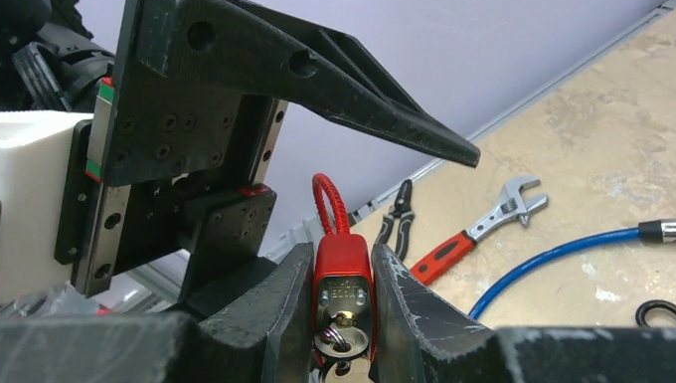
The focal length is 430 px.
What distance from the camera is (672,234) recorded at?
44.4 centimetres

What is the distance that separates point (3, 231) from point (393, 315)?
10.7 cm

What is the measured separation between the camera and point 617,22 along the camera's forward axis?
28.93 inches

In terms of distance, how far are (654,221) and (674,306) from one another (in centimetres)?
9.8

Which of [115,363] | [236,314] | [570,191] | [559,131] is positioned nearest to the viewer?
[115,363]

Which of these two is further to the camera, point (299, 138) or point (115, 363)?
point (299, 138)

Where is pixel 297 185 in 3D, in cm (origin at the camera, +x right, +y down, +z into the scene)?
(-7.0, -1.1, 75.9)

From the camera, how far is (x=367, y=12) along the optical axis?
61.9 cm

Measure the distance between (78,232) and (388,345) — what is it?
4.16 inches

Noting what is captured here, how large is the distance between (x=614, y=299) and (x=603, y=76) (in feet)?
1.259

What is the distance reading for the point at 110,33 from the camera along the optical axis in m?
0.552

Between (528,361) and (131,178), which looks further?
(131,178)

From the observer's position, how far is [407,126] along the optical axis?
151mm

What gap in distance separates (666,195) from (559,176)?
0.127 m

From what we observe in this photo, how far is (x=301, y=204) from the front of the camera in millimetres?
784

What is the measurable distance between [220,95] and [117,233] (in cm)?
5.7

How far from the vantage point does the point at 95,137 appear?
0.410 feet

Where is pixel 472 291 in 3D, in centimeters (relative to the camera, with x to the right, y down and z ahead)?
(17.1, 12.7, 54.4)

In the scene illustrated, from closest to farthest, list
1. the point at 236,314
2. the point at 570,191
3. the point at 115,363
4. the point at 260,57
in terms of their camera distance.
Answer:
the point at 115,363 < the point at 236,314 < the point at 260,57 < the point at 570,191

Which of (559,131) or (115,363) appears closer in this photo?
(115,363)

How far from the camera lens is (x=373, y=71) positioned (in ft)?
0.596

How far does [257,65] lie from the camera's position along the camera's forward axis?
12.3 centimetres

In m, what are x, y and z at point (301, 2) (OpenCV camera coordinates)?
(-0.050, -0.261, 0.590)
